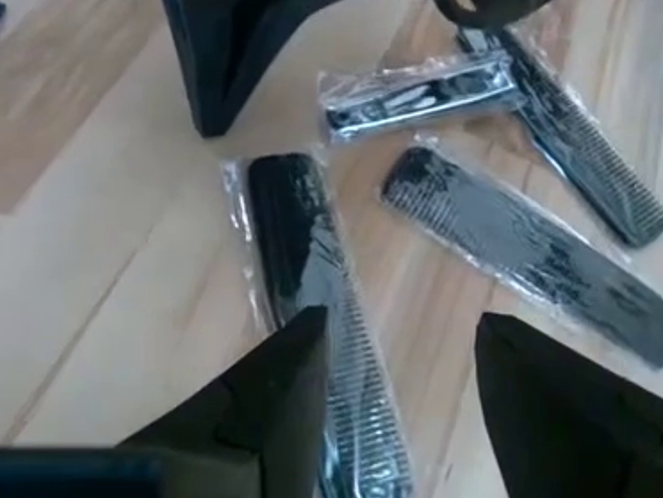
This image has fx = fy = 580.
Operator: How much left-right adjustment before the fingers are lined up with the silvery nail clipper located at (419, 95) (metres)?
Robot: Right 0.019m
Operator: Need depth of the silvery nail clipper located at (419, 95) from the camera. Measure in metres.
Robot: 0.245m
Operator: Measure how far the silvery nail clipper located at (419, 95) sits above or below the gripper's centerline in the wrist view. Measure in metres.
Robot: Up 0.023m
